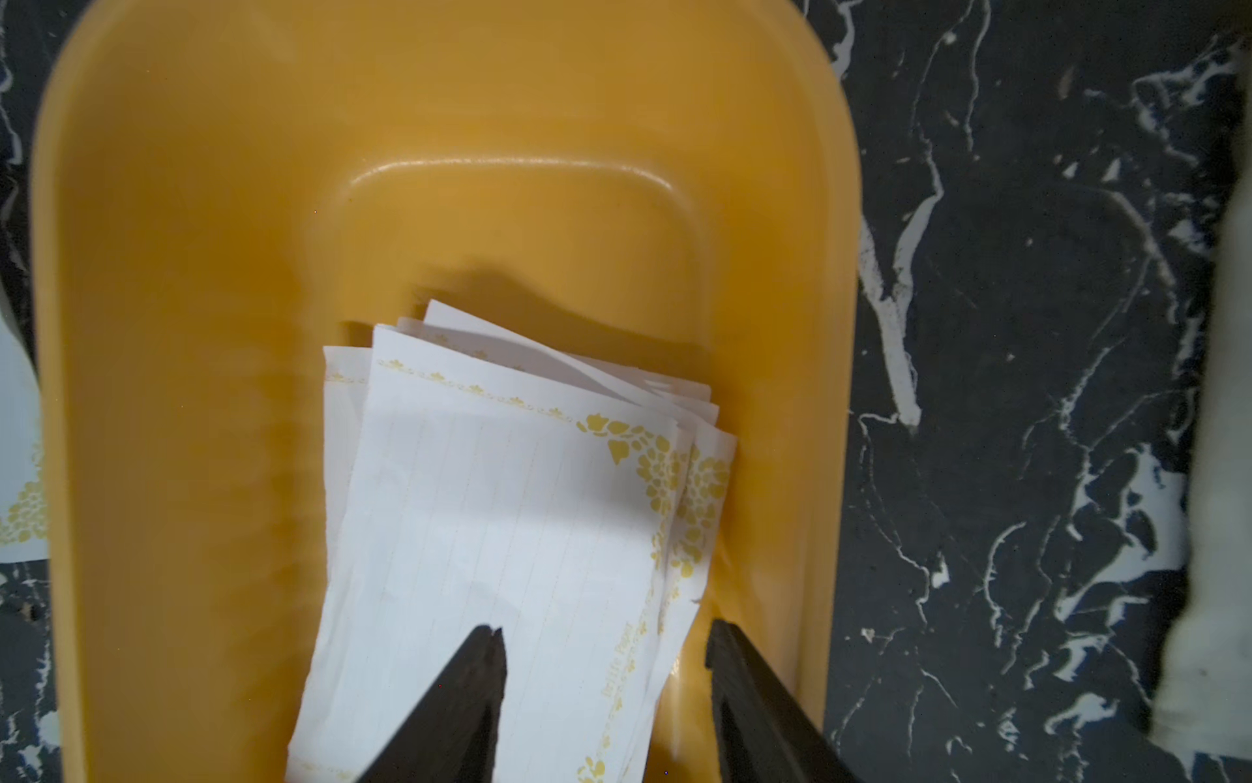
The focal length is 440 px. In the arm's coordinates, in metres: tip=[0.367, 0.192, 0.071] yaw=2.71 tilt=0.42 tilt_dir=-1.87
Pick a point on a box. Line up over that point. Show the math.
Box: at (170, 340)
Where the gripper would land: (616, 583)
Gap right in the image ≈ -0.109 m
Gap up in the image ≈ 0.063 m
Image right, in the arm's axes = (cos(yaw), sin(yaw)) = (cos(2.71), sin(2.71)) = (-0.908, 0.418)
Image up, in the arm's axes = (-sin(yaw), cos(yaw)) = (-0.418, -0.908)
Move = gap right * image right + gap up * image up = -0.109 * (-0.908, 0.418) + 0.063 * (-0.418, -0.908) = (0.073, -0.103) m
Target = tip + move = (0.367, 0.192) + (0.073, -0.103) = (0.440, 0.089) m
Distance to move = sqrt(0.073^2 + (-0.103)^2) = 0.126 m
Already lined up (within 0.02 m)? 0.126 >= 0.02, so no
